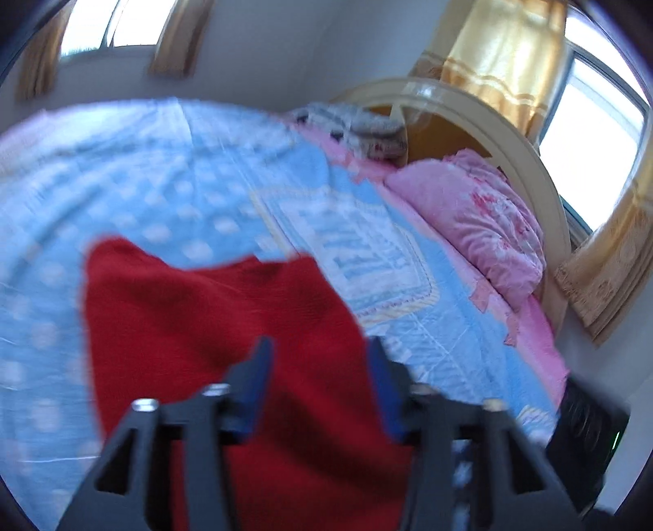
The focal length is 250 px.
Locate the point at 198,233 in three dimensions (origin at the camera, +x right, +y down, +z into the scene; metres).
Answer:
(-0.140, -0.053, 0.264)

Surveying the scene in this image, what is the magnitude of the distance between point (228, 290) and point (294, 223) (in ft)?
0.593

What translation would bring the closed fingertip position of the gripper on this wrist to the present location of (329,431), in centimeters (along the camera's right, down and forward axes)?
(0.7, 6.6, 1.2)

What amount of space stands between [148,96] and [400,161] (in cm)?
174.9

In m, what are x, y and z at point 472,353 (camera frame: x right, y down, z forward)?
(0.222, 0.109, 0.302)

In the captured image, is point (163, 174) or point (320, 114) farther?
point (320, 114)

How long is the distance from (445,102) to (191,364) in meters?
1.325

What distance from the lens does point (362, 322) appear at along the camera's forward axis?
0.272 metres

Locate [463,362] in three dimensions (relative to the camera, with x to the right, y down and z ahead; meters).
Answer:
(0.192, 0.112, 0.280)

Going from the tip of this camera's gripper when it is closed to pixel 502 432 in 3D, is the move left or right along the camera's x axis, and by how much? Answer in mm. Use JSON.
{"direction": "right", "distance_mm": 54}

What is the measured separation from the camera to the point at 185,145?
0.433 meters

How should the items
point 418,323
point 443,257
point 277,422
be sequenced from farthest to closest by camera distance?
point 443,257, point 418,323, point 277,422

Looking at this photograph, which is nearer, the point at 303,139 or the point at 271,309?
the point at 271,309

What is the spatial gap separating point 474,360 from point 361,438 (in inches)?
9.50

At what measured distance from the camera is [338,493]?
0.117 m

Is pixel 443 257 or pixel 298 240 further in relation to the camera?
pixel 443 257

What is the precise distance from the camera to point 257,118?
862mm

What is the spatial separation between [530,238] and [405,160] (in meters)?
0.741

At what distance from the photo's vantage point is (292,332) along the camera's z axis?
0.662 feet

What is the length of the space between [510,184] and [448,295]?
0.760m

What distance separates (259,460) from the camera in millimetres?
119

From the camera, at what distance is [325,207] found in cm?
43.7

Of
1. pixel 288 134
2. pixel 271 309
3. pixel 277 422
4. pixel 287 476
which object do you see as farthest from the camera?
pixel 288 134

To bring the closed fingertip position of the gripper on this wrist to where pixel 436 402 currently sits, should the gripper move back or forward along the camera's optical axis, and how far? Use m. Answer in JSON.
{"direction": "back", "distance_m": 0.065}

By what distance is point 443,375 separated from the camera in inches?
9.96

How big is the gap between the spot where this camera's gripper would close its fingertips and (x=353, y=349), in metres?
0.070

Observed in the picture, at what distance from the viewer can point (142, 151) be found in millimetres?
356
